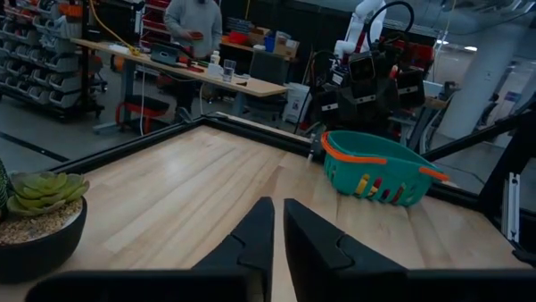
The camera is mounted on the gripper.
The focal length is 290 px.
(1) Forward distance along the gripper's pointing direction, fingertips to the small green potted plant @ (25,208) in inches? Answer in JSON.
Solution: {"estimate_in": 4.6}
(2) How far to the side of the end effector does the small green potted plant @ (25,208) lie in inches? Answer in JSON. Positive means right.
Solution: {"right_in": -8.0}
